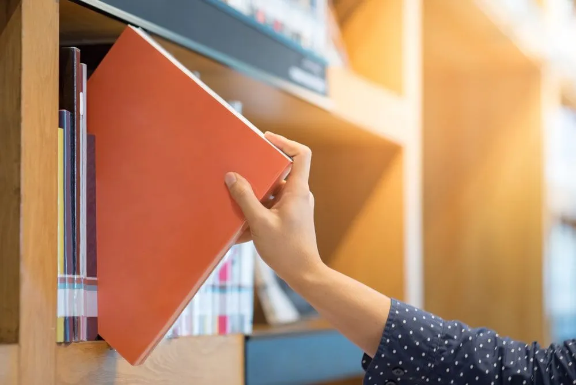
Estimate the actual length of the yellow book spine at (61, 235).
~21.2 cm
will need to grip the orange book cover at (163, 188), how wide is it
~18.0 cm
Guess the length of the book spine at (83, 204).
~28.5 cm
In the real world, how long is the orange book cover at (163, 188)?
~32.2 cm
